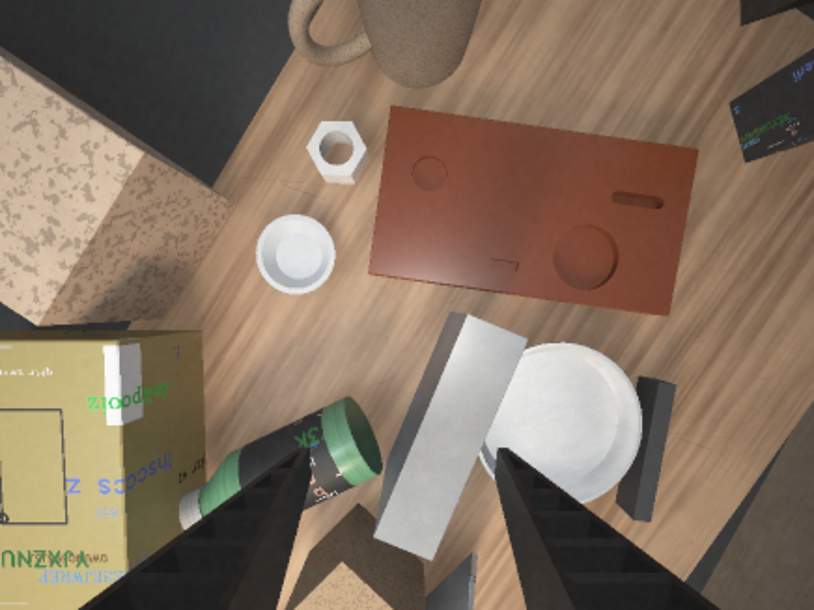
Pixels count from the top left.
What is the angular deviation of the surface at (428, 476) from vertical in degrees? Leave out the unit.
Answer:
90
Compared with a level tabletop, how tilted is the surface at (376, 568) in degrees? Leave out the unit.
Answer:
90
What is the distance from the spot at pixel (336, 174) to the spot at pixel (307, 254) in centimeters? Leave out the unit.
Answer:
5
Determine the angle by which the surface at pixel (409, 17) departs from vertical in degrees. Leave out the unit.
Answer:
1
